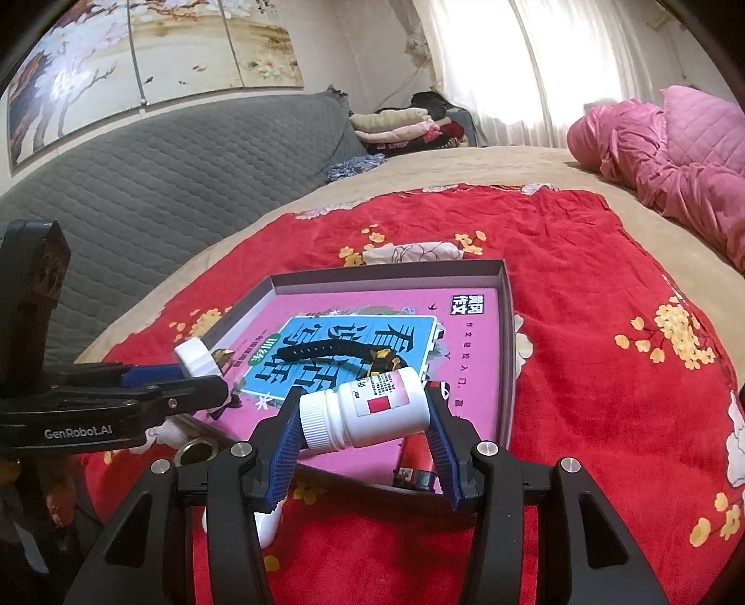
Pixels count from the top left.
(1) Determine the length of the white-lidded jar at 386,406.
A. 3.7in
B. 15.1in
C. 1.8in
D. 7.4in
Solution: C
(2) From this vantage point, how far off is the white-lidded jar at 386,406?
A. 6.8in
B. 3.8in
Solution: B
